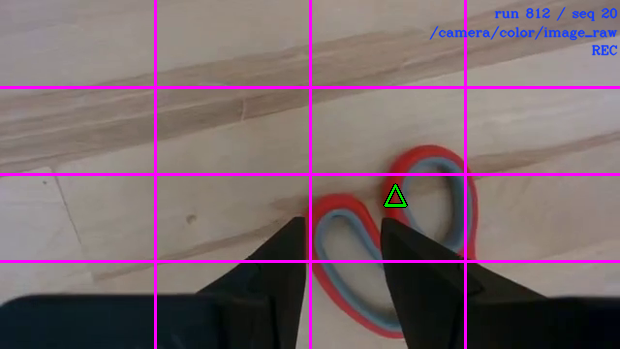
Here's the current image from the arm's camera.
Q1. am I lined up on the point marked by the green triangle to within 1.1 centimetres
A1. No.

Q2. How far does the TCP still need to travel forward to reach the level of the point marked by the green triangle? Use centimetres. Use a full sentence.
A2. Along where the gripper points, the separation between its tips and the point marked by the green triangle is 2.6 centimetres.

